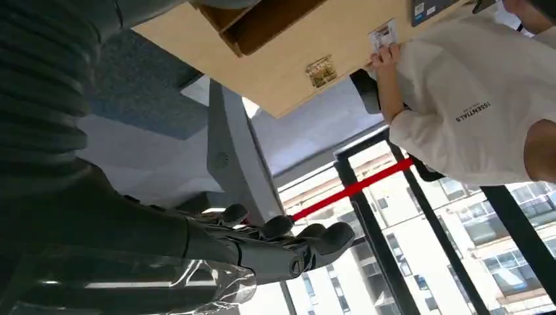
How far away from the viewer does the point at 382,34 sit?
0.57 m from the camera.

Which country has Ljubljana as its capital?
Slovenia

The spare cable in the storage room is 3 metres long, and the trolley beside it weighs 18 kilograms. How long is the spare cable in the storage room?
The spare cable is 3 metres long.

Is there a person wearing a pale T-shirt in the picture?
Yes

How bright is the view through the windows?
Very bright, partly washed out

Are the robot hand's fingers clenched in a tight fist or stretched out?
Mostly stretched out

Would you say point 336,53 or point 391,238 is farther from the camera?
Point 391,238, by depth.

